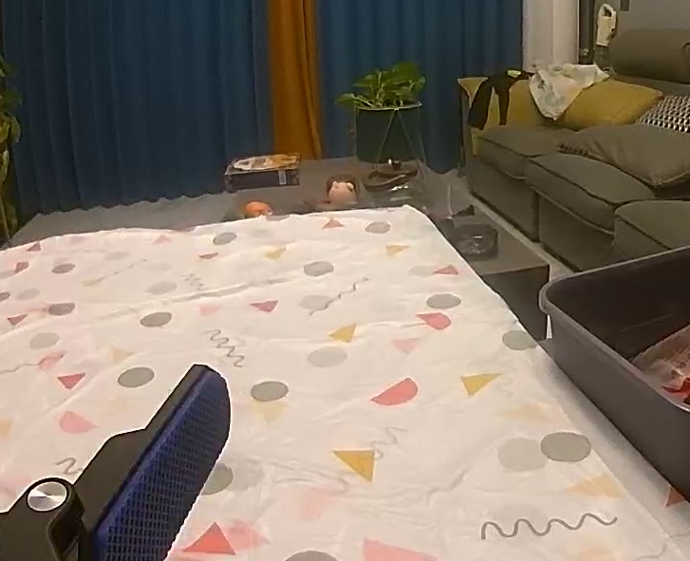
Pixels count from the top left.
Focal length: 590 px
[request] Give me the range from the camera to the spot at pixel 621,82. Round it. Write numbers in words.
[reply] eight feet
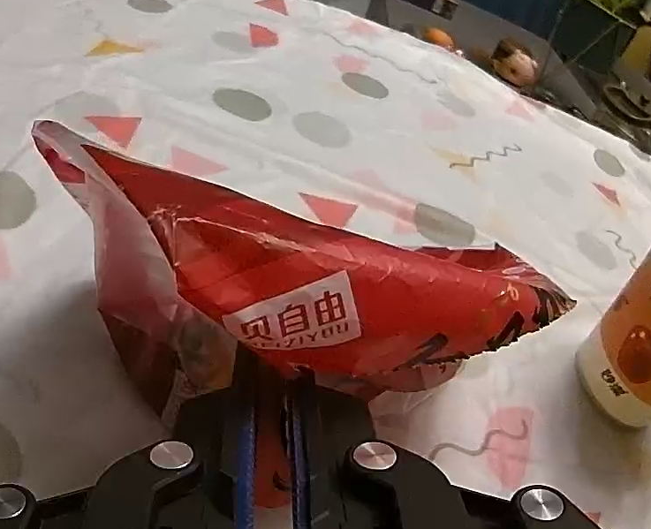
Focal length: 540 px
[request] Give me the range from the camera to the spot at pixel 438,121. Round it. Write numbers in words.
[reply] one foot
